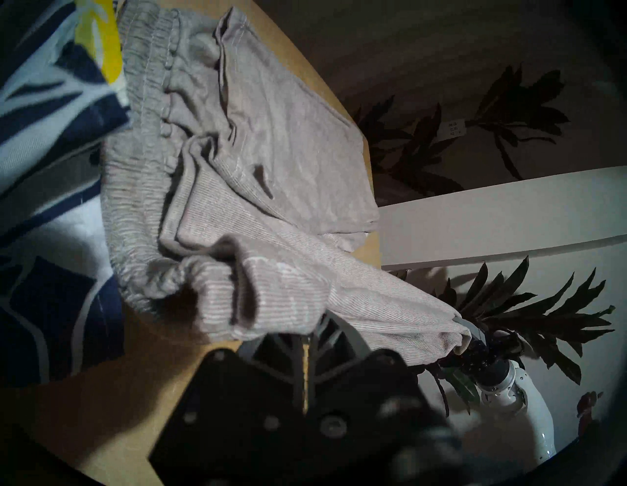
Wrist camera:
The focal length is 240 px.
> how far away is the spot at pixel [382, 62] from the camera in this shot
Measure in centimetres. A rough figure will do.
About 90 cm.
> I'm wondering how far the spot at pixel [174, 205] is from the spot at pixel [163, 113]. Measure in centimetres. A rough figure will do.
Close to 7 cm.
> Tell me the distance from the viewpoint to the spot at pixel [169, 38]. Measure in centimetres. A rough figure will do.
It's about 14 cm away.
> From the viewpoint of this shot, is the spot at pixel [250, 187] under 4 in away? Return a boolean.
false
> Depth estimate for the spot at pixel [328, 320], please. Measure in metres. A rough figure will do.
About 0.11 m.
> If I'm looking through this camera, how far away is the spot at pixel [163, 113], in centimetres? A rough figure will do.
Depth: 15 cm.
